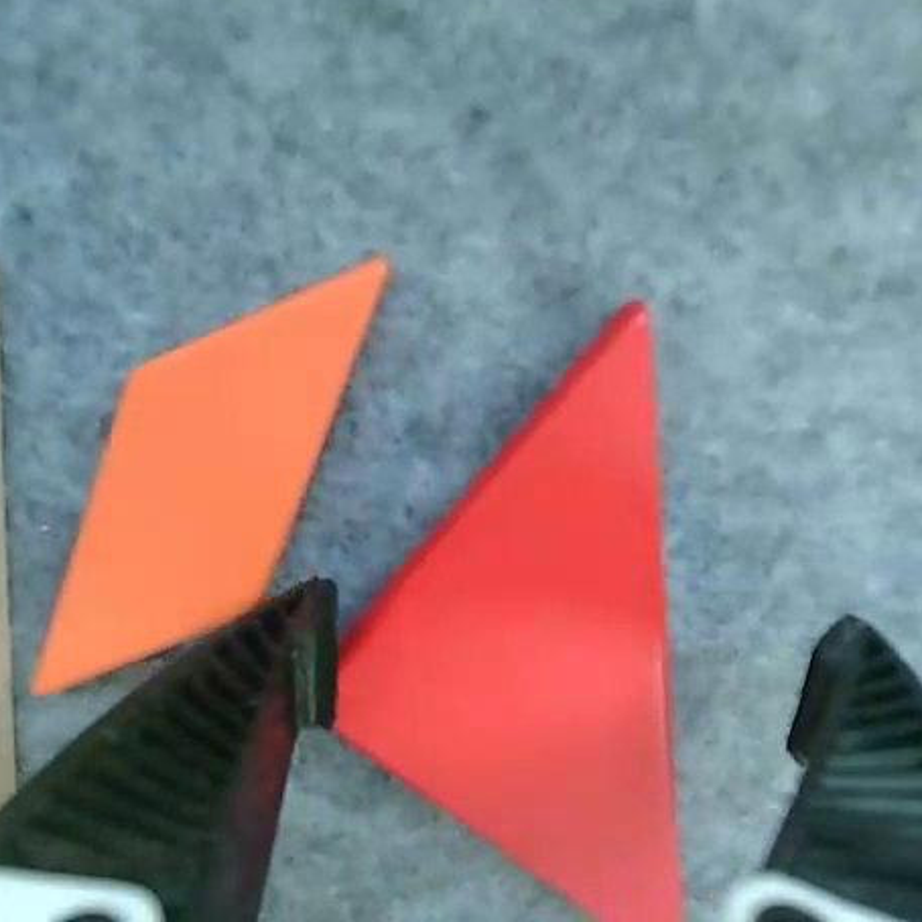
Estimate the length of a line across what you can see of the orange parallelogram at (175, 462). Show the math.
Actual size: about 2.6 cm
Edges: (108, 437), (300, 510)
Size in the image = sqrt((300 - 108)^2 + (510 - 437)^2) = 205 px
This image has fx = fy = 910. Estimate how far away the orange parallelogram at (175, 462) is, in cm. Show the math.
Distance from the camera = focal length * actual size / size in the image = 910 * 2.6 / 205 = 11.5 cm
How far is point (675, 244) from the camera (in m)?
0.115
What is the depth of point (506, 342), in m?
0.118
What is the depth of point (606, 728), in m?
0.119
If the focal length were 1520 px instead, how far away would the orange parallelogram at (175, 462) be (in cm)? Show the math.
Distance from the camera = focal length * actual size / size in the image = 1520 * 2.6 / 205 = 19.3 cm
